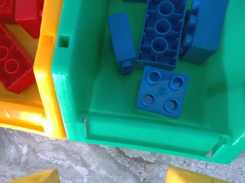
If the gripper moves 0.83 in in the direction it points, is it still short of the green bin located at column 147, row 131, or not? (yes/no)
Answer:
yes
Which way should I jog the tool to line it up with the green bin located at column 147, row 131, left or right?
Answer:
Right, I think.
